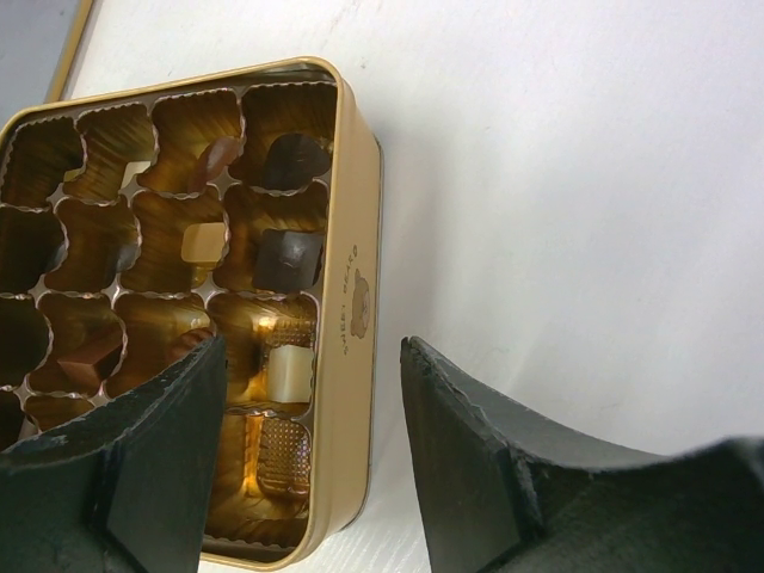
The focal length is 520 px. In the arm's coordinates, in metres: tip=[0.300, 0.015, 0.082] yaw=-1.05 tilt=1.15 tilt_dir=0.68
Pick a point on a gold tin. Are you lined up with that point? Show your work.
Gold tin: pixel (82, 275)
Spot straight below the gripper: (343, 357)
Error right in the image ≈ -0.124 m
Error up in the image ≈ 0.043 m
Image right, in the arm's axes = (cos(yaw), sin(yaw)) = (cos(-1.05), sin(-1.05)) = (0.498, -0.867)
Image up, in the arm's axes = (-sin(yaw), cos(yaw)) = (0.867, 0.498)
Move = error right * image right + error up * image up = -0.124 * (0.498, -0.867) + 0.043 * (0.867, 0.498) = (-0.024, 0.129) m
Target = tip + move = (0.300, 0.015) + (-0.024, 0.129) = (0.276, 0.144) m
Distance to move = sqrt((-0.024)^2 + 0.129^2) = 0.131 m
Lined up (within 0.02 m)? 0.131 >= 0.02, so no
